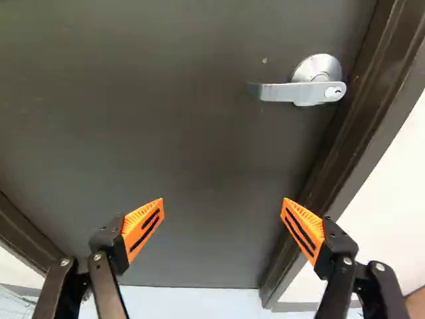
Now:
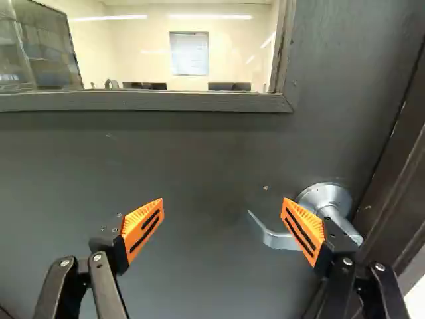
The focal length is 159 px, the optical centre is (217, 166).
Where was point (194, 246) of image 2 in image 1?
[200, 134]
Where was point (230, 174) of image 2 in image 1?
[231, 46]
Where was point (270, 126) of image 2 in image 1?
out of view
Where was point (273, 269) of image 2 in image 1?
[269, 159]
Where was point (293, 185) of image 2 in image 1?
[290, 58]
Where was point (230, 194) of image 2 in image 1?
[231, 71]
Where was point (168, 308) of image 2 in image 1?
[179, 205]
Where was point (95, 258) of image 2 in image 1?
on the gripper
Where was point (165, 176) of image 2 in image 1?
[172, 51]
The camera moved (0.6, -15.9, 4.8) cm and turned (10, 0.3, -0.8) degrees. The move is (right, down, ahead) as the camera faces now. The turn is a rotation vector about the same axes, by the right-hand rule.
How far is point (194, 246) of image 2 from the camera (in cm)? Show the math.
Same point in image 1: (200, 134)
Lens distortion: small
Corrected for the turn = (200, 134) rotated by (-10, -0.3, 0.8) degrees = (200, 162)
Shift in y = 162 - 246 = -84 px
Pixels from centre = 162 - 166 = -4 px
Depth = (focal length * move down - pixels from centre * move ahead) / shift = (159 * (-15.9) - (-4) * 4.8) / (-84) = (-2528.1 - (-19.2)) / (-84) = -2508.9 / (-84) = 29.9 cm
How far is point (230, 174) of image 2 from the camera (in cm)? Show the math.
Same point in image 1: (231, 46)
Lens distortion: small
Corrected for the turn = (231, 46) rotated by (-10, -0.3, 0.8) degrees = (230, 85)
Shift in y = 85 - 174 = -89 px
Pixels from centre = 85 - 166 = -81 px
Depth = (focal length * move down - pixels from centre * move ahead) / shift = (159 * (-15.9) - (-81) * 4.8) / (-89) = (-2528.1 - (-388.8)) / (-89) = -2139.3 / (-89) = 24.0 cm
